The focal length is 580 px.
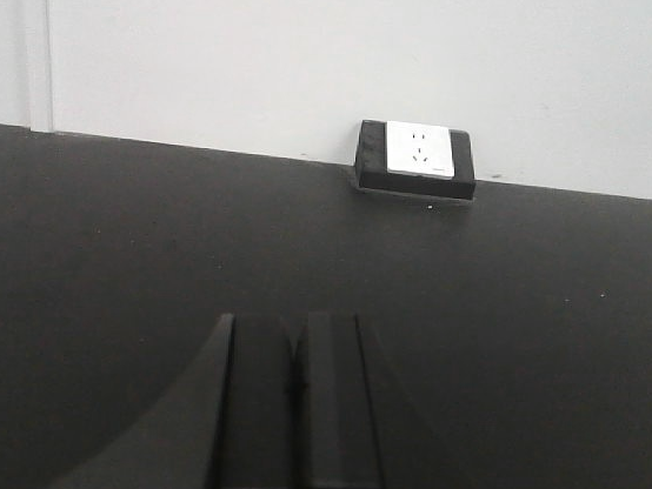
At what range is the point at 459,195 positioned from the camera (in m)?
0.753

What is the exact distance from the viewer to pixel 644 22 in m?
0.754

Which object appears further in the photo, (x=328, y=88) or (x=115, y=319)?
(x=328, y=88)

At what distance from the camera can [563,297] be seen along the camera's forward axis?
21.89 inches

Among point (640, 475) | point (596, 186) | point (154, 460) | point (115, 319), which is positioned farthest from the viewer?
point (596, 186)

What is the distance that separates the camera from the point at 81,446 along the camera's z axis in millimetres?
317

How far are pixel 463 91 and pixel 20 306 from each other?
603 millimetres

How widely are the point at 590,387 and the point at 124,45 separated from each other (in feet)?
2.152

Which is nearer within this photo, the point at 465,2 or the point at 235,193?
the point at 235,193

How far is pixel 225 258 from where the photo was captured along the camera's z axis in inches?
20.87

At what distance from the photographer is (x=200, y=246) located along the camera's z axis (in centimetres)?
54.2

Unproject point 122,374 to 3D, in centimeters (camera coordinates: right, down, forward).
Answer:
(-12.9, 8.2, 37.1)

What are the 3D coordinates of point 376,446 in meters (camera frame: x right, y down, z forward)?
(0.007, 0.028, 0.083)

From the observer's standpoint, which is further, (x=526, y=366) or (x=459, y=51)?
(x=459, y=51)

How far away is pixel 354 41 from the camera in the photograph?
2.464ft

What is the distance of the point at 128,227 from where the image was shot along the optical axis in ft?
1.825

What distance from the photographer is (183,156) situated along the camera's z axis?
762 millimetres

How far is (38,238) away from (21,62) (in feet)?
1.194

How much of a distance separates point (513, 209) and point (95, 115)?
0.571 metres

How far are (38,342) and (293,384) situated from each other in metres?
0.346

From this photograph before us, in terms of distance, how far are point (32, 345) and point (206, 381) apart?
0.342m

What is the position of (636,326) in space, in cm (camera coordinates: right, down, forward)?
(26.7, 7.0, 52.9)

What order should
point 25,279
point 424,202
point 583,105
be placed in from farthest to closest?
point 583,105 → point 424,202 → point 25,279
